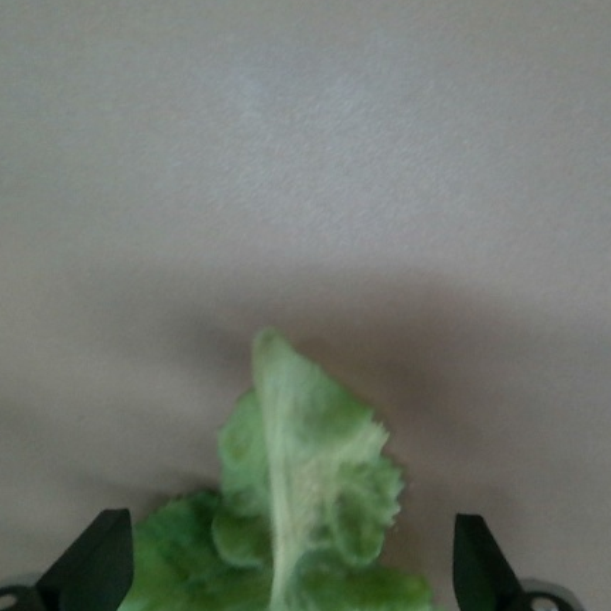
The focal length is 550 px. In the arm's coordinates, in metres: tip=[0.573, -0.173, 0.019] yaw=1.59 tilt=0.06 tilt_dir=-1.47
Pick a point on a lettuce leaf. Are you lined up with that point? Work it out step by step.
Lettuce leaf: pixel (260, 572)
Going straight down, the gripper lands at: (297, 526)
Gap right in the picture: about -0.014 m
Gap up in the picture: about -0.024 m
Picture right, in the arm's axes = (cos(yaw), sin(yaw)) = (cos(1.59), sin(1.59)) = (-0.019, 1.000)
Picture up, in the arm's axes = (-sin(yaw), cos(yaw)) = (-1.000, -0.019)
Move = gap right * picture right + gap up * picture up = -0.014 * (-0.019, 1.000) + (-0.024) * (-1.000, -0.019) = (0.024, -0.014) m
Target = tip + move = (0.573, -0.173) + (0.024, -0.014) = (0.597, -0.187) m
Distance to move = sqrt(0.024^2 + (-0.014)^2) = 0.028 m
Lined up (within 0.02 m)? 0.028 >= 0.02, so no
